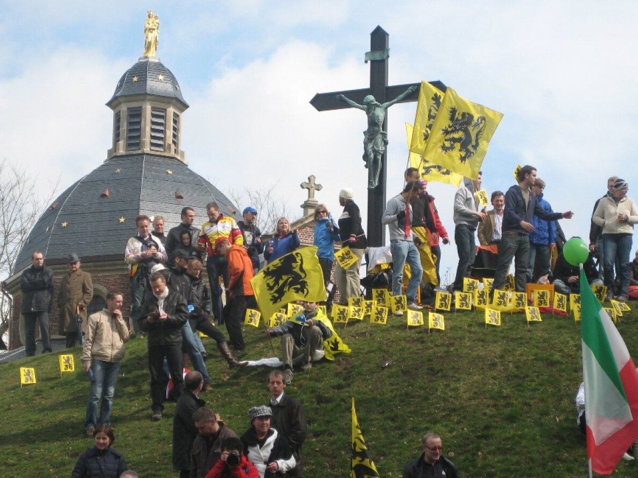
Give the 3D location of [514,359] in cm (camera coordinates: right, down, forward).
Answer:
(260, 161, 1579)

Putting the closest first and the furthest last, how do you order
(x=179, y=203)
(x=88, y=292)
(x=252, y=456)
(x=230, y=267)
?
(x=252, y=456), (x=230, y=267), (x=88, y=292), (x=179, y=203)

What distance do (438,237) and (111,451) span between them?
8.55 meters

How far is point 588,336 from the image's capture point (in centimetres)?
1136

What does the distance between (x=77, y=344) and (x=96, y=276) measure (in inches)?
1152

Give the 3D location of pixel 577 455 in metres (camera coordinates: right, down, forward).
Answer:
(2.81, 2.35, 12.90)

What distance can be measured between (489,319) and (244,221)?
15.6ft

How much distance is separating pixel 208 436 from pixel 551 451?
13.0ft

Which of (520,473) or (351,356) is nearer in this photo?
(520,473)

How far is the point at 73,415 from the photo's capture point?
53.6 ft

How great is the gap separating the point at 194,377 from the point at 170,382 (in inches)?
115

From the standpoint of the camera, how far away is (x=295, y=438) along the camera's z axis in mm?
11773

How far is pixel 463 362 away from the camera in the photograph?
15884mm

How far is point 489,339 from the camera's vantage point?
656 inches

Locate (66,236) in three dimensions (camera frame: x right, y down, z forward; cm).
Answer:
(-1149, -12, 5412)

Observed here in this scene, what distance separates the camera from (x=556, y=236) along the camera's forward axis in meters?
19.5

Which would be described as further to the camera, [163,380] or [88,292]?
[88,292]

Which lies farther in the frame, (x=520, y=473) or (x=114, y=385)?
(x=114, y=385)

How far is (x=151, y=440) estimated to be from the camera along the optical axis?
14616 millimetres

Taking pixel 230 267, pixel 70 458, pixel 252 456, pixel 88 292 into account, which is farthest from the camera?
pixel 88 292

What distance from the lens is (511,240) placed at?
17689mm

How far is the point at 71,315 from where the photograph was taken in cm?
2172

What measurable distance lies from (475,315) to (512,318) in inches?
23.5
